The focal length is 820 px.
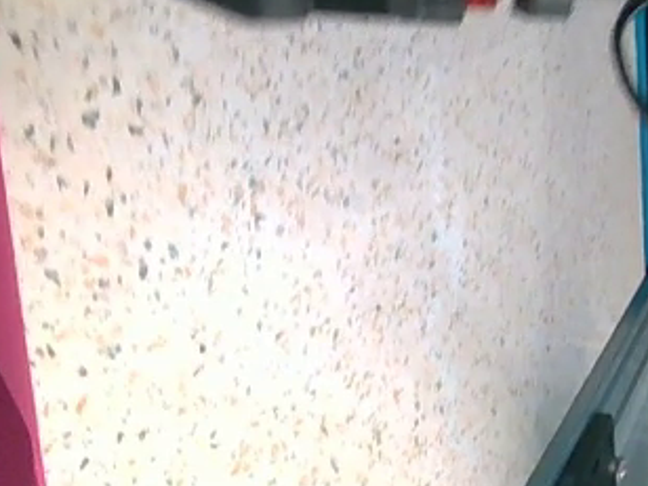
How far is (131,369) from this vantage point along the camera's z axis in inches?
7.23

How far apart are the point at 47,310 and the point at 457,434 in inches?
8.13

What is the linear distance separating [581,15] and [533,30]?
0.083m

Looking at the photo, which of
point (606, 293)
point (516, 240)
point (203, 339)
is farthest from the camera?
point (606, 293)

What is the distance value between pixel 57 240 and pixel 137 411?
1.70 inches

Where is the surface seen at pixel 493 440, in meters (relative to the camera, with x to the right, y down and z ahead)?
(0.076, 0.089, 0.363)

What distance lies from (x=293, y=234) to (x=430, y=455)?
0.124m

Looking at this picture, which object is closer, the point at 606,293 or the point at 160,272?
the point at 160,272

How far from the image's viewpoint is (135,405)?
0.184 m

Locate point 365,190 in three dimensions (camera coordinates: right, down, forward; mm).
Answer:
(13, -17, 262)

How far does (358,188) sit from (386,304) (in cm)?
4.3

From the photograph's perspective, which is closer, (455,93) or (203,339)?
(203,339)

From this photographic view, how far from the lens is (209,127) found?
202mm

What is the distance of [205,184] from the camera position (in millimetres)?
201

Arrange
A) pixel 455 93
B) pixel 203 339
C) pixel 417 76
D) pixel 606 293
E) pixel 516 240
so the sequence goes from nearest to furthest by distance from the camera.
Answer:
pixel 203 339, pixel 417 76, pixel 455 93, pixel 516 240, pixel 606 293

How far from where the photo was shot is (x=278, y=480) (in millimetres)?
229

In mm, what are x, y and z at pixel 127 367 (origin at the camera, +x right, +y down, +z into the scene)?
(-42, 27, 182)

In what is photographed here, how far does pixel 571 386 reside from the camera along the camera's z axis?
0.461 metres

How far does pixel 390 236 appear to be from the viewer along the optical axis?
27.7cm

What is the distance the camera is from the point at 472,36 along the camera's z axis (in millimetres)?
327

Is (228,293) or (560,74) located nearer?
(228,293)

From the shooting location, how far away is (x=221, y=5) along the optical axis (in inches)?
2.71

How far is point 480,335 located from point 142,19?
0.696 ft
